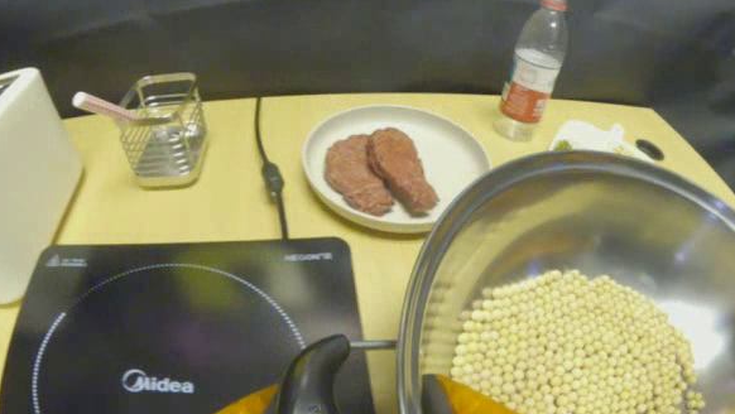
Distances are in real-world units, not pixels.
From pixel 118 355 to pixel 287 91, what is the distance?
0.489 metres

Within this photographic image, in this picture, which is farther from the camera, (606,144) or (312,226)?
(606,144)

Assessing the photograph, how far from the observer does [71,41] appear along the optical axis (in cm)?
41.4

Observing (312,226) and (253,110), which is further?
(253,110)

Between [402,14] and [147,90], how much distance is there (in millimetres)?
368

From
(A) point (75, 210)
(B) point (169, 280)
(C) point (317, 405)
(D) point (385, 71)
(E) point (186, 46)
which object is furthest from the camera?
(D) point (385, 71)

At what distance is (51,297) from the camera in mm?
250

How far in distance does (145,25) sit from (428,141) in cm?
43.1

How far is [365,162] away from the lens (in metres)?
0.463

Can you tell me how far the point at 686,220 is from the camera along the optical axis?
21.6 centimetres

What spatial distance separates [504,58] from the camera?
60.3 centimetres

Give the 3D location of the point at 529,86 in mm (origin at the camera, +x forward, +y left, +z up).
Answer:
(485, -217, 181)

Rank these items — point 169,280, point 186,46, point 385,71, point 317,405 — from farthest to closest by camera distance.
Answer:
point 385,71 → point 186,46 → point 169,280 → point 317,405

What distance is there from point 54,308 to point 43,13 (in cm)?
46.5

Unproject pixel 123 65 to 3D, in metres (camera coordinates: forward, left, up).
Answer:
(0.478, 0.354, 0.237)

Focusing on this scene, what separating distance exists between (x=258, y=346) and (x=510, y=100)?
0.469 meters

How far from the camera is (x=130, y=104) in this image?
0.399m

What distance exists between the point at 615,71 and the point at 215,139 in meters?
0.717

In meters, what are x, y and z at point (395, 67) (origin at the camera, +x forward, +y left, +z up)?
(0.592, -0.045, 0.245)

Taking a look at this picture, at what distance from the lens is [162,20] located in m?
0.446

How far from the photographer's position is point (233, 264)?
0.993 ft

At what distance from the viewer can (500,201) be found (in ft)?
0.659

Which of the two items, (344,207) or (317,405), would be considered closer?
(317,405)
